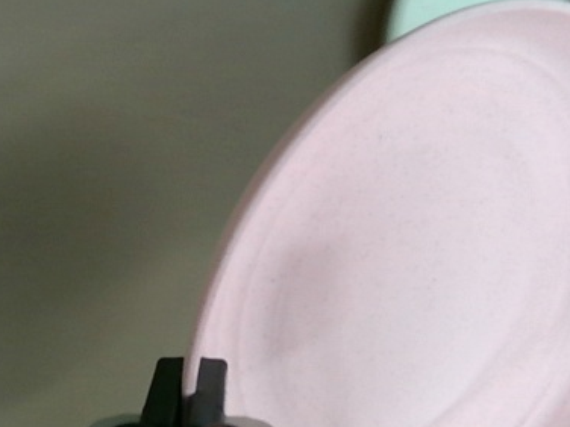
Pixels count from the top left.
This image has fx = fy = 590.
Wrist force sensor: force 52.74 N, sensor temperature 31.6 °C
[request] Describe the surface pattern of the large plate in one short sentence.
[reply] It is covered in fine, faint darker speckles.
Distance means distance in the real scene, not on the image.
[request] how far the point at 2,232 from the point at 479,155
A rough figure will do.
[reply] The distance is about 29 cm.
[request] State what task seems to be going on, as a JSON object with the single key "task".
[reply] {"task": "gripping a plate by its rim"}
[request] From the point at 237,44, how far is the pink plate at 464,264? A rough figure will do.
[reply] Best guess: 25 cm.
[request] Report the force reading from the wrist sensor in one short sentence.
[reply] The wrist sensor reads a force of 52.74 N.
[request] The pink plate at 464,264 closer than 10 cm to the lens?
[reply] No
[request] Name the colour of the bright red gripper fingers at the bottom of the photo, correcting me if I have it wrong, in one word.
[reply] Black
